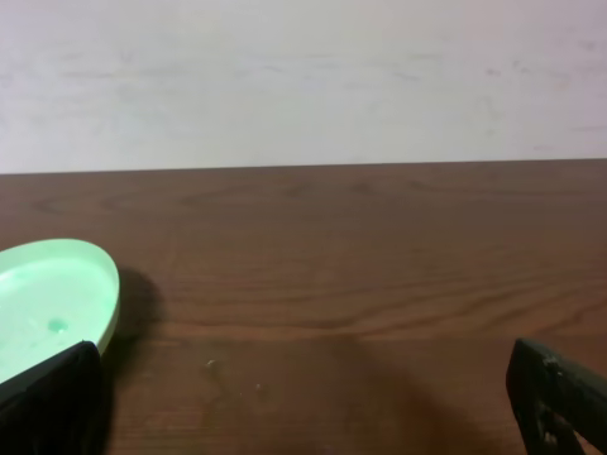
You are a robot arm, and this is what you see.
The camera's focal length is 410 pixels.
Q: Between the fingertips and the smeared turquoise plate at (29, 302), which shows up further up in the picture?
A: The smeared turquoise plate at (29, 302).
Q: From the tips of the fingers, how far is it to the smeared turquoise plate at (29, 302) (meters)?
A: 0.319 m.
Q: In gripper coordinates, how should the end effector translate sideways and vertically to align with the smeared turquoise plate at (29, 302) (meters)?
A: 0.217 m to the left / 0.121 m down.
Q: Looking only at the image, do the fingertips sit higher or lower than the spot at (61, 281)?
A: Lower.
